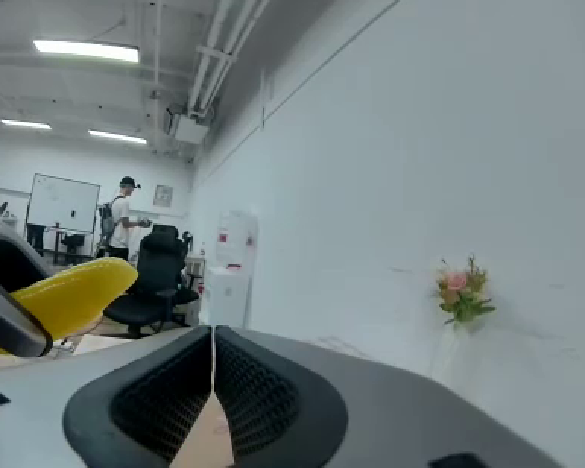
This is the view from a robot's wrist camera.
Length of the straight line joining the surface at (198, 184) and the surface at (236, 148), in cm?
Roughly 205 centimeters
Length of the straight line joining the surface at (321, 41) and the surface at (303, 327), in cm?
Roughly 168 centimeters
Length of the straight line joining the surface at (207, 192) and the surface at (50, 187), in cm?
Roughly 276 centimeters
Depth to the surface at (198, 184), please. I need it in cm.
Roughly 413 centimeters
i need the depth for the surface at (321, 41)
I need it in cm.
Roughly 122 centimeters
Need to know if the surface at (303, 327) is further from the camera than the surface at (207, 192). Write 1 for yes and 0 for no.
0
